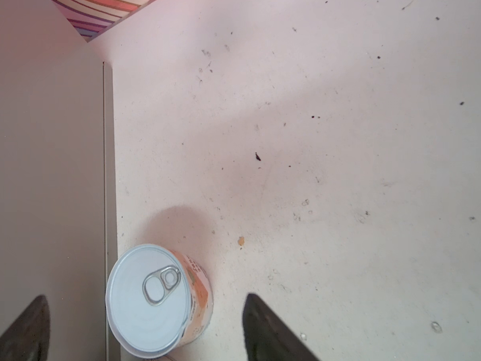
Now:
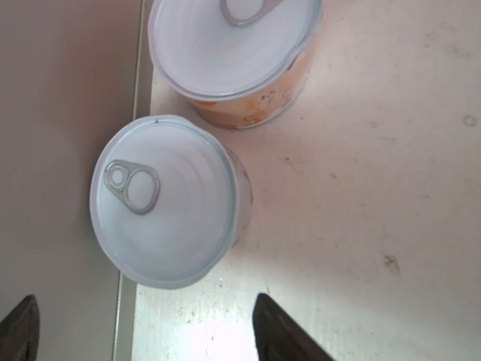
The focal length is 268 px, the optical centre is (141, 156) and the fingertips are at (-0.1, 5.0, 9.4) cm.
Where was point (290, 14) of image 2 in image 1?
[178, 300]
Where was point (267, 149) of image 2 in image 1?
out of view
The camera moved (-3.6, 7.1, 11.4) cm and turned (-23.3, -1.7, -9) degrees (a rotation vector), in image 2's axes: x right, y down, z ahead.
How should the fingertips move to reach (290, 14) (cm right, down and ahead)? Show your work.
Match in image 1: (178, 300)
Lens distortion: small, but non-square pixels can throw off triangulation
Depth ≈ 10.8 cm
Right of the camera ≈ 6.0 cm
Down from the camera ≈ -5.4 cm
Offset = (right, down, depth) - fingertips = (6.0, -5.4, 10.8) - (-0.1, 5.0, 9.4) = (6.1, -10.4, 1.4) cm
Is that point where the fingertips would close? no
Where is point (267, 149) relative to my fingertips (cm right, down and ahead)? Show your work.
Match in image 1: out of view, so can't triangulate
Depth ≈ 16.1 cm
Right of the camera = (x - centre x) × depth / focal length = (267 - 141) × 16.1 / 268 = 7.6 cm
Down from the camera = (y - centre y) × depth / focal length = (149 - 156) × 16.1 / 268 = -0.4 cm
Offset = (right, down, depth) - fingertips = (7.6, -0.4, 16.1) - (-0.1, 5.0, 9.4) = (7.7, -5.4, 6.7) cm
Is that point where the fingertips would close? no
